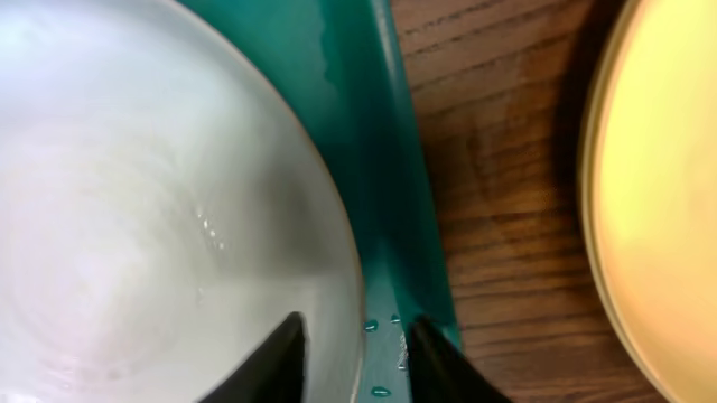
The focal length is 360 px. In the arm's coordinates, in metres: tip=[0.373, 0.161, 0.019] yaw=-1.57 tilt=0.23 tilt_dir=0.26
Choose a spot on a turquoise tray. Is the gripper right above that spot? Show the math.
Turquoise tray: at (381, 168)
Going straight down, the gripper lands at: (358, 303)
Error right in the image ≈ 0.006 m
Error up in the image ≈ 0.040 m
Image right, in the arm's axes = (cos(yaw), sin(yaw)) = (cos(-1.57), sin(-1.57)) = (0.001, -1.000)
Image up, in the arm's axes = (-sin(yaw), cos(yaw)) = (1.000, 0.001)
Move = error right × image right + error up × image up = 0.006 × (0.001, -1.000) + 0.040 × (1.000, 0.001) = (0.040, -0.006) m
New position = tip + move = (0.373, 0.161) + (0.040, -0.006) = (0.413, 0.155) m
Distance to move = √(0.040² + (-0.006)²) = 0.040 m
Lined up (within 0.02 m)? 0.040 ≥ 0.02, so no
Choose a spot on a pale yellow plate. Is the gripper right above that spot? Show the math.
Pale yellow plate: at (672, 202)
Going straight down, the gripper lands at: (358, 303)
Error right in the image ≈ 0.086 m
Error up in the image ≈ 0.033 m
Image right, in the arm's axes = (cos(yaw), sin(yaw)) = (cos(-1.57), sin(-1.57)) = (0.001, -1.000)
Image up, in the arm's axes = (-sin(yaw), cos(yaw)) = (1.000, 0.001)
Move = error right × image right + error up × image up = 0.086 × (0.001, -1.000) + 0.033 × (1.000, 0.001) = (0.033, -0.086) m
New position = tip + move = (0.373, 0.161) + (0.033, -0.086) = (0.406, 0.075) m
Distance to move = √(0.033² + (-0.086)²) = 0.092 m
Lined up (within 0.02 m)? 0.092 ≥ 0.02, so no
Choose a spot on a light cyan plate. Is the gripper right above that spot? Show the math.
Light cyan plate: at (146, 191)
Going straight down, the gripper lands at: (358, 303)
Error right in the image ≈ -0.065 m
Error up in the image ≈ 0.033 m
Image right, in the arm's axes = (cos(yaw), sin(yaw)) = (cos(-1.57), sin(-1.57)) = (0.001, -1.000)
Image up, in the arm's axes = (-sin(yaw), cos(yaw)) = (1.000, 0.001)
Move = error right × image right + error up × image up = -0.065 × (0.001, -1.000) + 0.033 × (1.000, 0.001) = (0.033, 0.065) m
New position = tip + move = (0.373, 0.161) + (0.033, 0.065) = (0.406, 0.226) m
Distance to move = √(0.033² + 0.065²) = 0.073 m
Lined up (within 0.02 m)? 0.073 ≥ 0.02, so no
